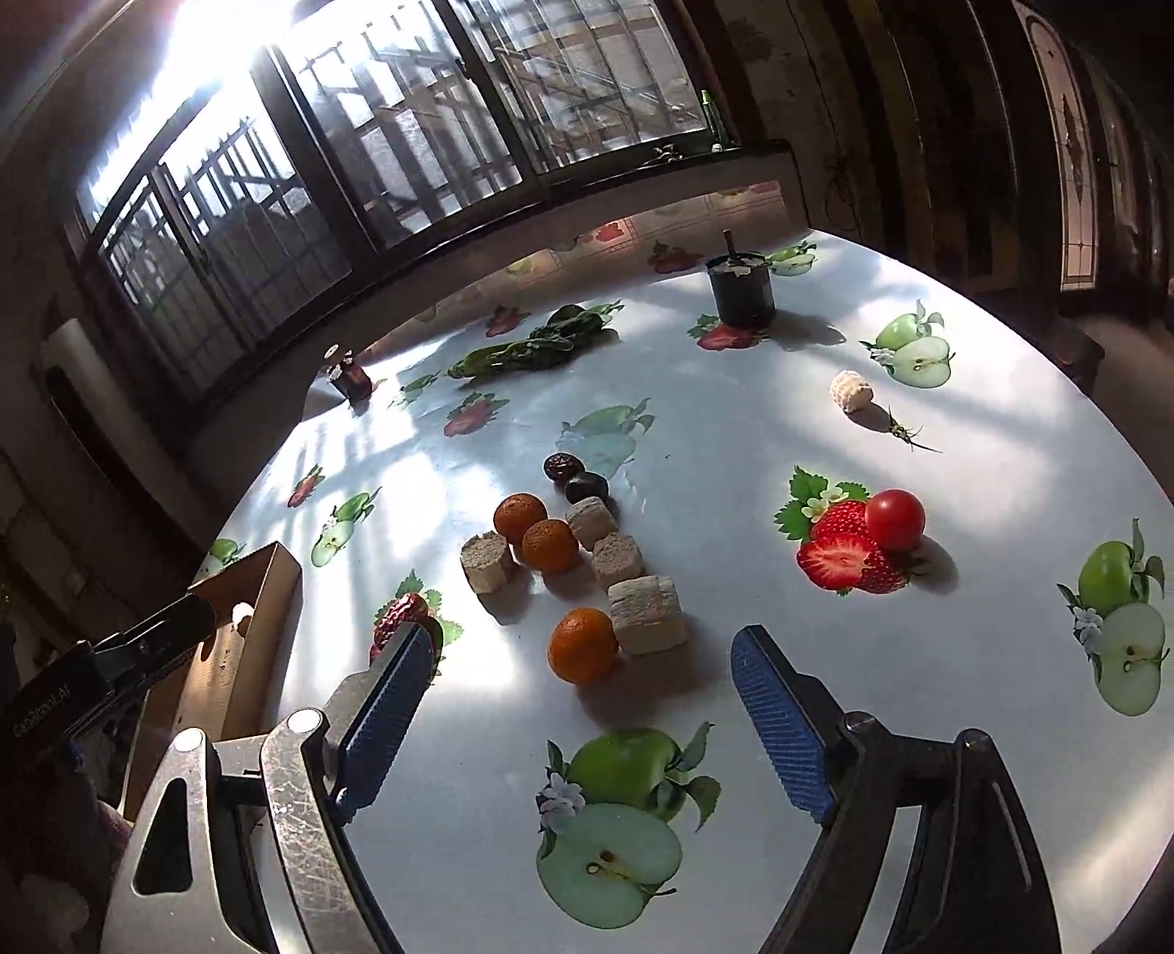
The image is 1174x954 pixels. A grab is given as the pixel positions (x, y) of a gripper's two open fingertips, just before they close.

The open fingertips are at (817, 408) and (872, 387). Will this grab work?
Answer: Yes

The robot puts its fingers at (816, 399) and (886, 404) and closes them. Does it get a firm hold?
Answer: Yes

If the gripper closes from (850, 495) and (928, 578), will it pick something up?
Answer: Yes

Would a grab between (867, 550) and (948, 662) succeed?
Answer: No

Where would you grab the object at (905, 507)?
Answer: [[823, 509], [957, 561]]

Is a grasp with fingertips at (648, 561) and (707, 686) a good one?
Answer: Yes

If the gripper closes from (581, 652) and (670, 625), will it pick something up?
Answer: No

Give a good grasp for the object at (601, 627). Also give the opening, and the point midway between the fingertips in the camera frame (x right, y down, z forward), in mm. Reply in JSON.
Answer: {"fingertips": [[605, 598], [639, 685]], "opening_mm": 52, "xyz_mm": [19, 62, 203]}

